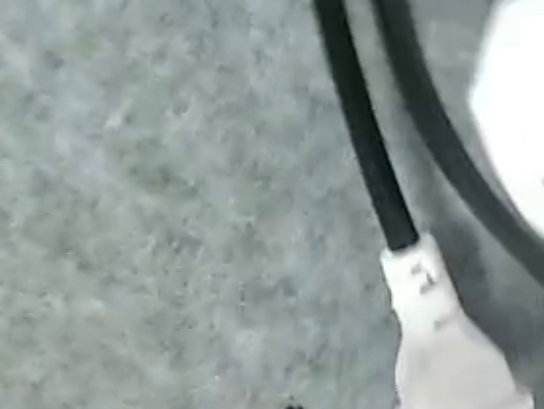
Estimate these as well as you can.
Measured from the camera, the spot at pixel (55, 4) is 5.9 inches away.
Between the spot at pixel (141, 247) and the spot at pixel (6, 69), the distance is 1.4 inches.
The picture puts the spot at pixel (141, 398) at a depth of 6.8 inches.
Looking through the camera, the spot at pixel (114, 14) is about 5.9 inches away.
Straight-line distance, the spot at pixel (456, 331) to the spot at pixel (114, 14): 3.1 inches.
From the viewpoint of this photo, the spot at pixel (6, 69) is 6.0 inches away.
